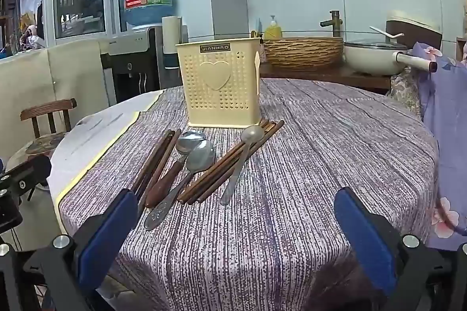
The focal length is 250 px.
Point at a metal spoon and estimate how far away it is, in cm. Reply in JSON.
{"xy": [200, 160], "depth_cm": 30.2}
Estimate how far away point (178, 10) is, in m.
1.161
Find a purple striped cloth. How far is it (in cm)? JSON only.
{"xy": [235, 277], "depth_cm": 15.6}
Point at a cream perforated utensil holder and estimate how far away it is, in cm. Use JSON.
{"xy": [219, 72], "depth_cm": 40.0}
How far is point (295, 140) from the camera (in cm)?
36.2
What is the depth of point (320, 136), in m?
0.367
